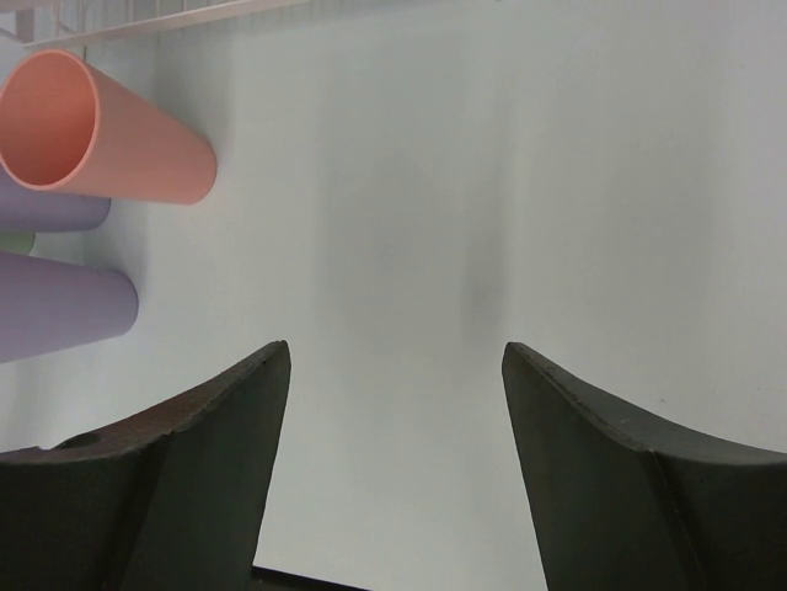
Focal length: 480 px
1. Looking at the frame, which way is the lavender plastic tumbler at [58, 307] from the salmon-pink cup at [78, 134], up or down?
down
2. How should the gripper move laterally to back off from the salmon-pink cup: to the right or to the left?
right
3. Is the gripper located left or right of the lavender plastic tumbler in the camera view?
right
